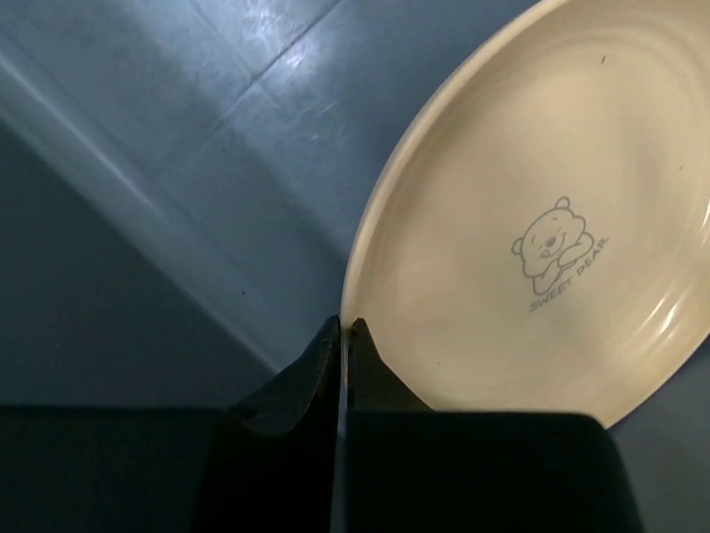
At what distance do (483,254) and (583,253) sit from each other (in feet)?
0.163

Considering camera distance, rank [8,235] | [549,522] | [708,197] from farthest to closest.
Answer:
[8,235]
[708,197]
[549,522]

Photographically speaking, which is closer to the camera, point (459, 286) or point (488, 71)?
point (488, 71)

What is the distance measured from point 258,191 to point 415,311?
97 millimetres

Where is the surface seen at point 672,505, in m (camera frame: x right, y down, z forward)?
(0.189, 0.142, 0.266)

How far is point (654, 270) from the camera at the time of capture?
20.6 centimetres

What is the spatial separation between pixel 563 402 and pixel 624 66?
0.486 feet

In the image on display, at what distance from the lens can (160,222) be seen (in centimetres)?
22.3

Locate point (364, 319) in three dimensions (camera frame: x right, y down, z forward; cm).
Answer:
(0.3, 1.8, 15.4)

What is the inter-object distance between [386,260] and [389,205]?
21 mm

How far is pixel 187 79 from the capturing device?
0.200m

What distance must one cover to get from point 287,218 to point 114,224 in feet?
0.271

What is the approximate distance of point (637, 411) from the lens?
23.6 centimetres

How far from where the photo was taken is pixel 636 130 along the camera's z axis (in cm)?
16.8

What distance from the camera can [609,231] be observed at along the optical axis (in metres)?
0.191

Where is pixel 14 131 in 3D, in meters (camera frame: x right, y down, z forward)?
(-0.151, -0.060, 0.206)

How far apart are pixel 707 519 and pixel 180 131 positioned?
36.8cm

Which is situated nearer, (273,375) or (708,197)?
(708,197)

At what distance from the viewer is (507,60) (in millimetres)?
135

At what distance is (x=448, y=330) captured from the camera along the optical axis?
186mm

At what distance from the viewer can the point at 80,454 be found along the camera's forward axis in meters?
0.032

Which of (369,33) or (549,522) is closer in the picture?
(549,522)

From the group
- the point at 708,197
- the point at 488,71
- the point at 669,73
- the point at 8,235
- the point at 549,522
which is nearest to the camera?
the point at 549,522
